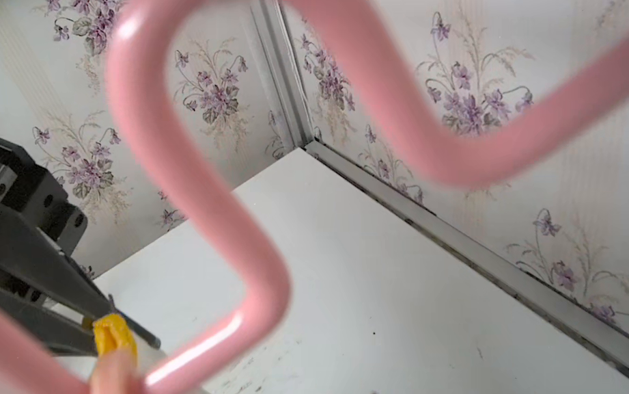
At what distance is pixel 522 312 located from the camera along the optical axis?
0.446 m

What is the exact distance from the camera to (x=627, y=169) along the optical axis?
1.251 feet

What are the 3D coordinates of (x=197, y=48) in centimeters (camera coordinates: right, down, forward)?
(-17.3, -20.3, 64.2)

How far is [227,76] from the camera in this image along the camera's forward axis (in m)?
0.684

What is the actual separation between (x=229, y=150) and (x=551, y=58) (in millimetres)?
479

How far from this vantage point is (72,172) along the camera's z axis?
60.9 cm

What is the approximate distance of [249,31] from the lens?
2.207 feet

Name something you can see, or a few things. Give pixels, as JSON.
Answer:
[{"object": "hanger", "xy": [472, 163]}]

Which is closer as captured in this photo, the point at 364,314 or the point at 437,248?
the point at 364,314

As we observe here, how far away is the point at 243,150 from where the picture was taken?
2.465ft

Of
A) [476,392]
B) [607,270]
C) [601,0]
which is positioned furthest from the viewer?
[607,270]

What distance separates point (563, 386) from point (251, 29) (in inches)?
21.03

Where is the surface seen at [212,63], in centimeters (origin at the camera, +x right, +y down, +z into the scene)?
(-15.5, -18.8, 66.1)

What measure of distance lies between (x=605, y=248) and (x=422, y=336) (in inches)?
6.27

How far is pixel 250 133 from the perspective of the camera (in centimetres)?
74.6

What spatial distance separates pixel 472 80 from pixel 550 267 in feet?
0.576

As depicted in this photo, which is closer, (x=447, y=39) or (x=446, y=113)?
(x=447, y=39)

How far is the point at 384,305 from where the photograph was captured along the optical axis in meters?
0.476
